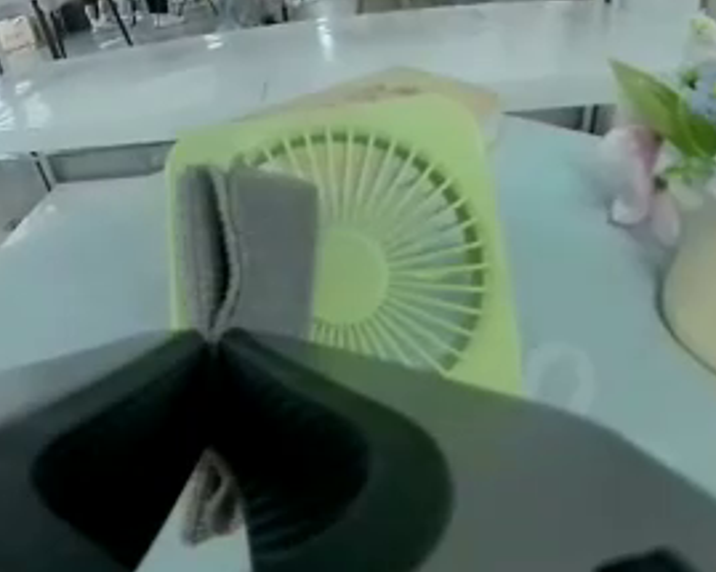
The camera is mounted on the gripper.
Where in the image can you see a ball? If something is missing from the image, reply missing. missing
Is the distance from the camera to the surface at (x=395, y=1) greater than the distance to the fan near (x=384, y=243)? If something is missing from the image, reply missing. yep
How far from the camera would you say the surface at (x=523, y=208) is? about 12.4 in
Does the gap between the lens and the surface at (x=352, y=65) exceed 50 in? nope
